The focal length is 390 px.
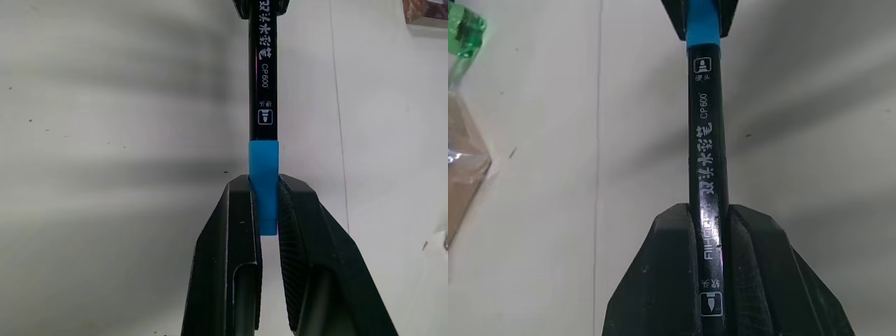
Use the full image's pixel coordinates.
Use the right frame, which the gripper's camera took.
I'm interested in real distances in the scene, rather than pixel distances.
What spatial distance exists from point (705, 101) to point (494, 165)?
1.012ft

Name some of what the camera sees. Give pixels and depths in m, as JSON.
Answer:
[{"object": "marker", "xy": [708, 136], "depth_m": 0.104}]

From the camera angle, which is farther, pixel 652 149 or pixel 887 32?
pixel 652 149

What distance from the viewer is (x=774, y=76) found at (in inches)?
6.77

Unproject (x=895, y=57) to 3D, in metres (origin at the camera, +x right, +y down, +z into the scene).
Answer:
(0.080, -0.040, 0.140)

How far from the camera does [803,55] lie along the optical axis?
166 millimetres

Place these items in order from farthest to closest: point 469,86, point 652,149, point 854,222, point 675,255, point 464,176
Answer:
1. point 469,86
2. point 464,176
3. point 652,149
4. point 854,222
5. point 675,255

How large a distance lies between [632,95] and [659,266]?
7.36 inches

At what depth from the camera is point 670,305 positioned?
62 millimetres

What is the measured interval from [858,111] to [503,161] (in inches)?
11.95

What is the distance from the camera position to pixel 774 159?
0.16 metres

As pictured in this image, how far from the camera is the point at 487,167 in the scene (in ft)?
1.19

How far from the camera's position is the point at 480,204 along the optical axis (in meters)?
0.36

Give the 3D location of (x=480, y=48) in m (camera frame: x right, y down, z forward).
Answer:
(-0.237, -0.148, 0.488)

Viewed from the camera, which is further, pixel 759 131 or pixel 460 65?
pixel 460 65

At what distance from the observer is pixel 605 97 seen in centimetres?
26.4

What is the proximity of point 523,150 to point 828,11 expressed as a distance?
25.6 centimetres

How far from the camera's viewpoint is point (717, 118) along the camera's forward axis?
10.6 cm
